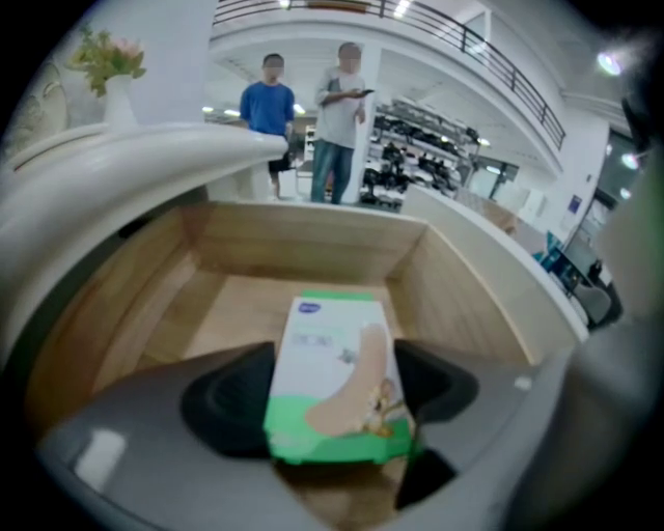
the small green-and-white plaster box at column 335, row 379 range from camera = 76 millimeters.
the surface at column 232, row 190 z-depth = 173 millimeters.
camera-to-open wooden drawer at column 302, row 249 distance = 154 millimeters.
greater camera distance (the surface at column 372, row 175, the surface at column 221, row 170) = The surface at column 372, row 175.
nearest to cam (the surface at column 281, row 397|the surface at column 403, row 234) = The surface at column 281, row 397.
